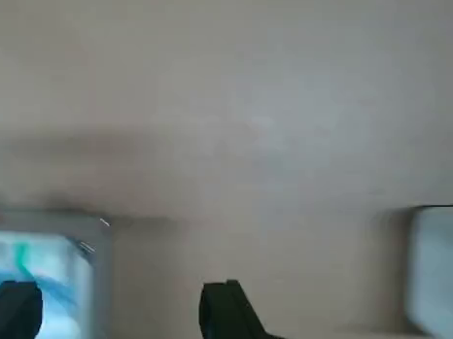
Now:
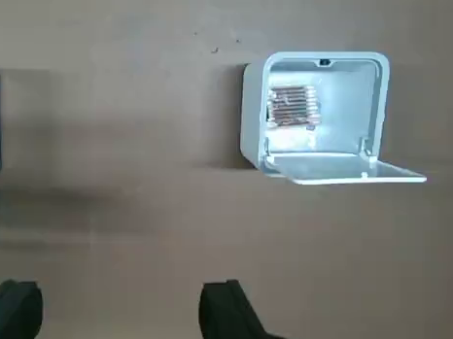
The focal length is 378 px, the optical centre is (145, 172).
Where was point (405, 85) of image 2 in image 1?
out of view
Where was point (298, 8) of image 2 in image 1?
out of view
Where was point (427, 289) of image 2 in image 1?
out of view
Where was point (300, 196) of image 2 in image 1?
out of view
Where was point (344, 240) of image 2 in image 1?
out of view
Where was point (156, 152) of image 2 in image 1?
[302, 315]
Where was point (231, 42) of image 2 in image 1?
[400, 180]
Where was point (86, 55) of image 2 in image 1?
[217, 200]
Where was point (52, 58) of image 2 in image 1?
[176, 204]
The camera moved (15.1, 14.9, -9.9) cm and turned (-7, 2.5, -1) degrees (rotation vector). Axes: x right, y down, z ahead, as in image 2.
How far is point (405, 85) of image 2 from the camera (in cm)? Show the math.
Match in image 1: out of view, so can't triangulate
Depth ≈ 55.3 cm
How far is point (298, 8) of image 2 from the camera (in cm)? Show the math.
Match in image 1: out of view, so can't triangulate
Depth ≈ 52.9 cm
